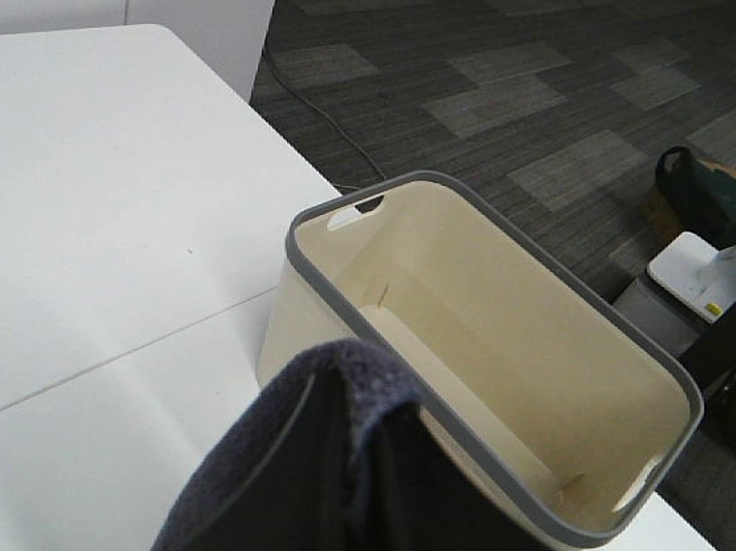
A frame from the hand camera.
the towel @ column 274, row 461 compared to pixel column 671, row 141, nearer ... towel @ column 274, row 461
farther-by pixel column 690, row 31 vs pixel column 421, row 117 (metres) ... 2.13
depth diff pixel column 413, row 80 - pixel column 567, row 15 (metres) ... -1.33
